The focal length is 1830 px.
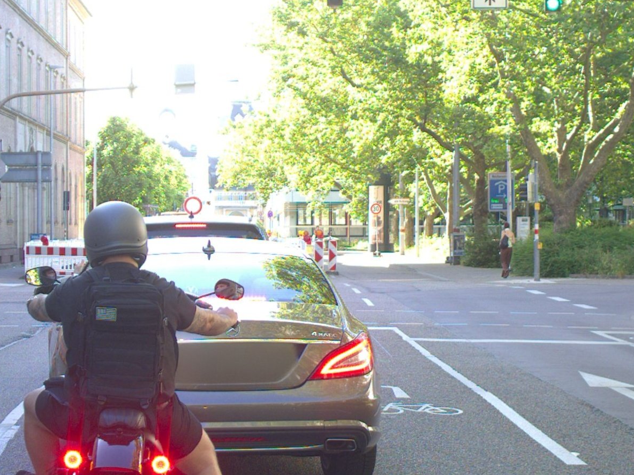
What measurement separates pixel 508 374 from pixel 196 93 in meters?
33.4

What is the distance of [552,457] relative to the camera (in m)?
12.3

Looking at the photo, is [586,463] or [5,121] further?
[5,121]

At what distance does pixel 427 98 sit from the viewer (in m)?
78.2

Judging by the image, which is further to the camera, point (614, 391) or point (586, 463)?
point (614, 391)

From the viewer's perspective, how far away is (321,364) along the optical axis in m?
9.79

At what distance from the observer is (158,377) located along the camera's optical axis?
7.10 metres

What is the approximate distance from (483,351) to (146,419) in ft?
52.9

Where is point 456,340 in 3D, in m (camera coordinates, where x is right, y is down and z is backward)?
(1.88, 1.38, -24.83)

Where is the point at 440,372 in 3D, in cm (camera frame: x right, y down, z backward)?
(129, 140, -1913)

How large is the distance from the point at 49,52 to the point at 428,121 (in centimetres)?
1594

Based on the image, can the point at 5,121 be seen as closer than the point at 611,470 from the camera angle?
No

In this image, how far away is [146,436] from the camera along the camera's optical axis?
6898 mm

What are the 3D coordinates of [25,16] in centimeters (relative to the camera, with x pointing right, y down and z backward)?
(-1094, -825, -6856)

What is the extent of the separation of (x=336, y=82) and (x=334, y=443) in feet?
222

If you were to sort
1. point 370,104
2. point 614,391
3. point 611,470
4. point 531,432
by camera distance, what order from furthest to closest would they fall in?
point 370,104, point 614,391, point 531,432, point 611,470

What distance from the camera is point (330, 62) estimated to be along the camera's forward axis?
7542 centimetres

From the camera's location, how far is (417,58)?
69.2 metres

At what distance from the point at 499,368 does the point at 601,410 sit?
4.53m

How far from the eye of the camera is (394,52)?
2785 inches

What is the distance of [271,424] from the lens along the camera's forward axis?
31.5ft

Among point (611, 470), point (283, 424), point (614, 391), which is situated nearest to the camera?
point (283, 424)

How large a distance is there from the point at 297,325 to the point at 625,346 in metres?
14.9
